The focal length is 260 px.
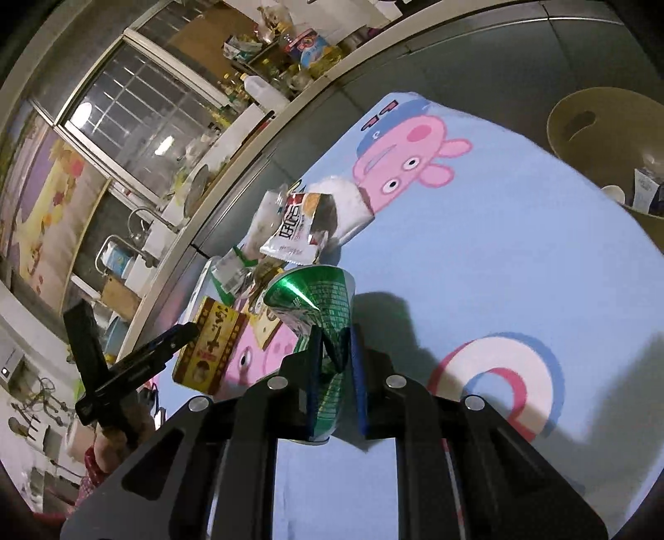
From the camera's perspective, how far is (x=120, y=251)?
110.1 centimetres

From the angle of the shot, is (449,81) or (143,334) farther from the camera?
(143,334)

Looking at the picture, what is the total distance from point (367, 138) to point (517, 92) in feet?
1.157

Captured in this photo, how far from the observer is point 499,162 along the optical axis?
0.491ft

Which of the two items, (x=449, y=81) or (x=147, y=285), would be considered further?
(x=147, y=285)

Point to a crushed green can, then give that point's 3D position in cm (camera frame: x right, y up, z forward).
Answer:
[320,299], at (-0.7, -1.4, 13.0)

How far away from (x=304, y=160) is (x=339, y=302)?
80.2cm

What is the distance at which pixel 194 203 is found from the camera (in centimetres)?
104.7

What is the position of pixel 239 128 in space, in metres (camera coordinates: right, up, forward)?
(-0.474, 0.717, 1.078)

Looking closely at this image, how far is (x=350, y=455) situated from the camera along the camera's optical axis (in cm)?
13.0

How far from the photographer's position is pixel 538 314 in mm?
97

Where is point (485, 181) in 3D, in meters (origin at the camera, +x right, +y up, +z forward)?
(0.110, 0.065, 0.155)

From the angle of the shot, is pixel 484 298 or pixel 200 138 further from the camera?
pixel 200 138

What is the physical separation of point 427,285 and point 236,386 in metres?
0.230

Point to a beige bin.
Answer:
(581, 124)

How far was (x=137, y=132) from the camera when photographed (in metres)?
1.057

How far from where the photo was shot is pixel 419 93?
21.31 inches

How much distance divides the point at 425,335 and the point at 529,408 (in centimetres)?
7.7

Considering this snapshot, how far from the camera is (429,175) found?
0.204 meters

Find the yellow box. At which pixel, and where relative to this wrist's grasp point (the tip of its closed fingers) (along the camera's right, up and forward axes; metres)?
(208, 345), offset (-0.158, -0.056, 0.153)
